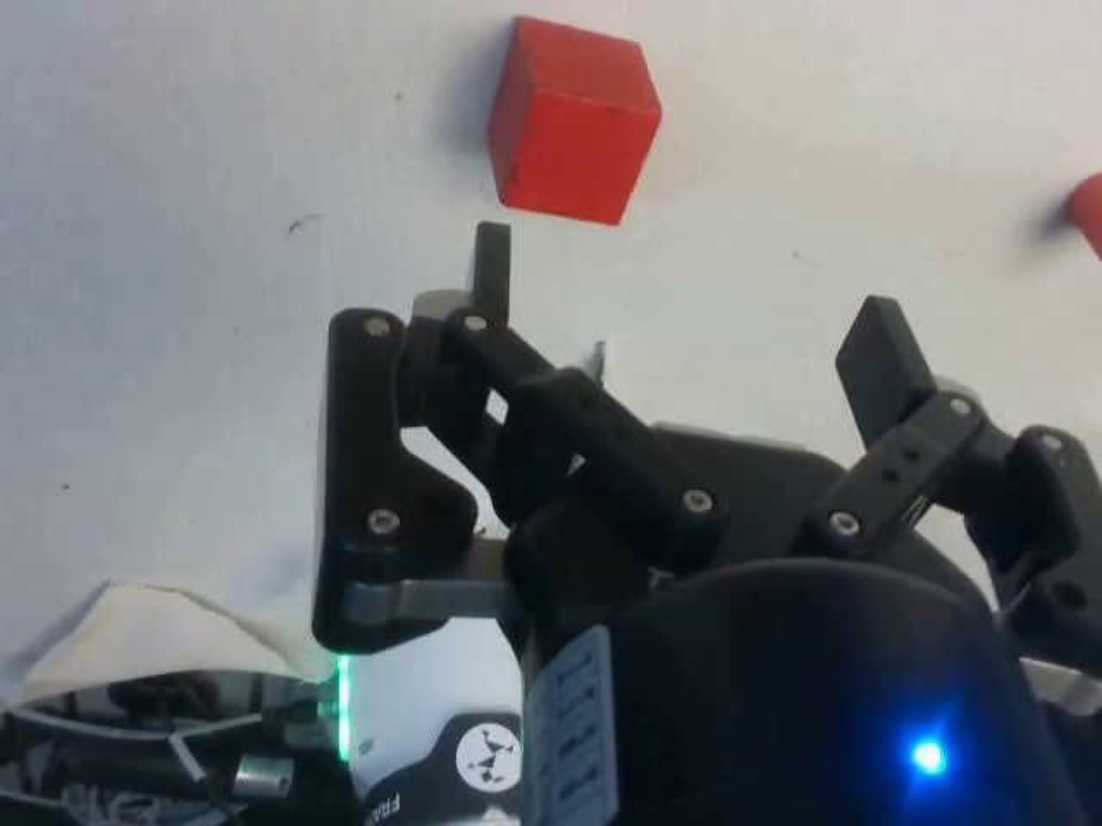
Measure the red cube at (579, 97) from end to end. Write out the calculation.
Actual span ≈ 6.8 cm
Endpoints: (550, 214), (596, 34)
Span in pixels = sqrt((596 - 550)^2 + (214 - 34)^2) = 186 px
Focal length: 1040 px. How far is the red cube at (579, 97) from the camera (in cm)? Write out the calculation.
Distance from the camera = focal length * actual span / span in pixels = 1040 * 6.8 / 186 = 38.0 cm
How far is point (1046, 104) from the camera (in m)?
0.449
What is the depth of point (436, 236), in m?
0.459
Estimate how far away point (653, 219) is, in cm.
46.6
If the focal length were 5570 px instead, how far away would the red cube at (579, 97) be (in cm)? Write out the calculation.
Distance from the camera = focal length * actual span / span in pixels = 5570 * 6.8 / 186 = 203.6 cm
